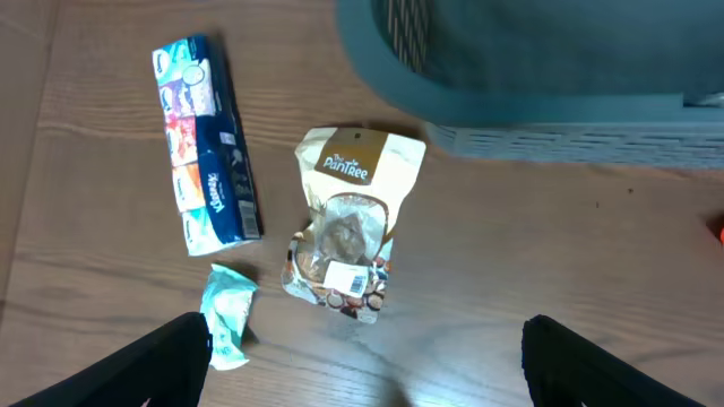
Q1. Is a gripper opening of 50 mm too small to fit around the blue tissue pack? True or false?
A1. True.

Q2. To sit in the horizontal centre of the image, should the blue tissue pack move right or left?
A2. right

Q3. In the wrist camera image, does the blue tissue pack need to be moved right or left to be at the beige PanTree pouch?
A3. right

